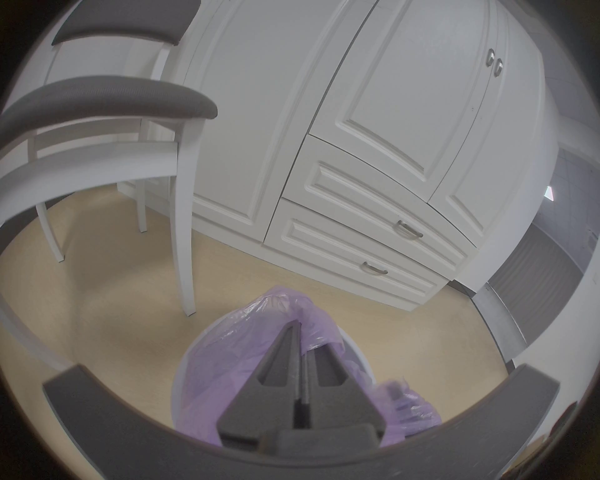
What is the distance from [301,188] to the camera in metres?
0.428

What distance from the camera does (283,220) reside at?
1.609ft

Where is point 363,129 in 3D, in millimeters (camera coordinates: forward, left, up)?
(331, -156, 272)

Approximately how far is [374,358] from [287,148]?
684 mm

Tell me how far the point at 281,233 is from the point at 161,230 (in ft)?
1.495

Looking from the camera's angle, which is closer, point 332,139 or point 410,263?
point 332,139

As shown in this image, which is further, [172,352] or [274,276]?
[274,276]

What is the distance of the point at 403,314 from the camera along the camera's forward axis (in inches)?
26.03

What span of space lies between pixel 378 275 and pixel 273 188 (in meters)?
0.485

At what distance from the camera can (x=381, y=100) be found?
0.937 ft

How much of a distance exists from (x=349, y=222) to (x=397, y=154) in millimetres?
233

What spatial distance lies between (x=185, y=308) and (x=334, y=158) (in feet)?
1.691

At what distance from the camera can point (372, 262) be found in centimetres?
54.0

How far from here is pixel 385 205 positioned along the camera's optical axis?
42.3 cm

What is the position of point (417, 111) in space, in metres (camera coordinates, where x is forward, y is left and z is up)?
(0.282, -0.296, 0.326)

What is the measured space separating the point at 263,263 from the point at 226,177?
1.061ft

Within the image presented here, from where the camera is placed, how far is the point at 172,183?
16.3 cm

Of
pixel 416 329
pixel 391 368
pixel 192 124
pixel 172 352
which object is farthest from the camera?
pixel 416 329

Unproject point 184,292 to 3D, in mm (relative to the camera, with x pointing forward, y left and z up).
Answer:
(277, 235, -104)

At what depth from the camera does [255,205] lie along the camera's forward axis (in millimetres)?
472

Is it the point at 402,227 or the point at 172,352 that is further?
the point at 402,227

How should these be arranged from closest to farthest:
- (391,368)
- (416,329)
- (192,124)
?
1. (192,124)
2. (391,368)
3. (416,329)

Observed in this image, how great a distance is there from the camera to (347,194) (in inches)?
16.57
